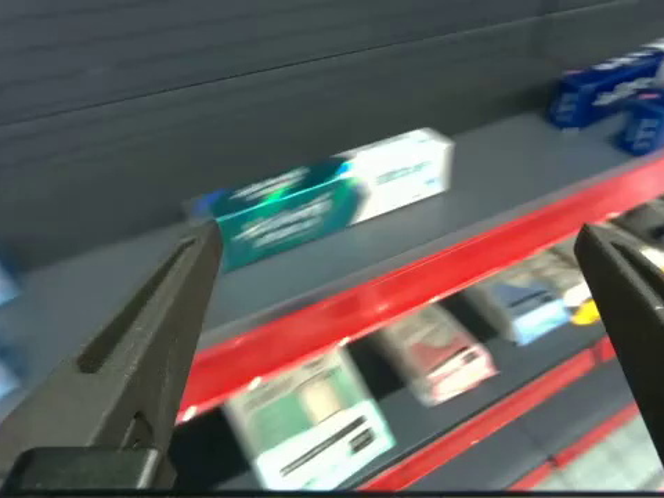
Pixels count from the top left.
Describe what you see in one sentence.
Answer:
Dark gripper fingers reach toward gray store-style shelves with red front edges, holding a teal and white box, blue boxes, and several other small packages on a lower level.
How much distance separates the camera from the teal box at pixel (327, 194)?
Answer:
36.9 cm
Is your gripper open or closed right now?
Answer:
Your gripper is open.
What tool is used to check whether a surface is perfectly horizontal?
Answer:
A spirit level
